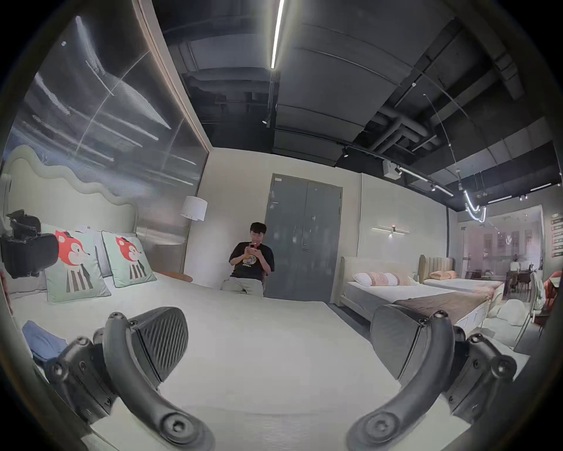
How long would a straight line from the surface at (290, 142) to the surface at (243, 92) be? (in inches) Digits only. 57.6
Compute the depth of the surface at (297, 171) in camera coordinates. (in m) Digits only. 3.203
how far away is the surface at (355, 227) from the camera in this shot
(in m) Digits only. 3.178
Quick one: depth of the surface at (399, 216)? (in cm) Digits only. 330.0
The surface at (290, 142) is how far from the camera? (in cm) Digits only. 280.0
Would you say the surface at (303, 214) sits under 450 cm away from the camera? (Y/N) Y
